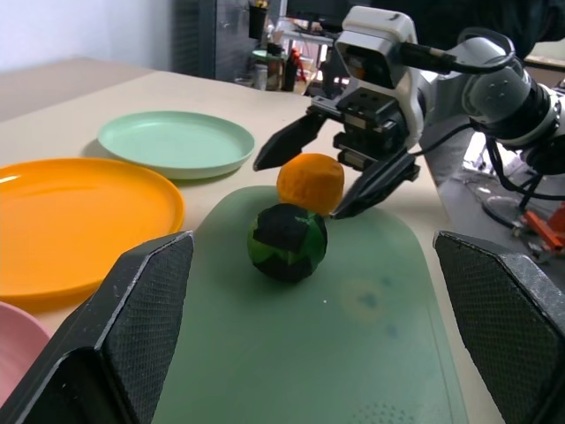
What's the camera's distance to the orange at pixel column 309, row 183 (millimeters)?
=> About 334 mm
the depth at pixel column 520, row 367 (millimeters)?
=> About 64 mm
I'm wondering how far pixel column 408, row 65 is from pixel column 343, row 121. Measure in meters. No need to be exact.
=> About 0.06 m
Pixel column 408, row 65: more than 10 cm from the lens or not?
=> Yes
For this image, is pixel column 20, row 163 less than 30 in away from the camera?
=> Yes
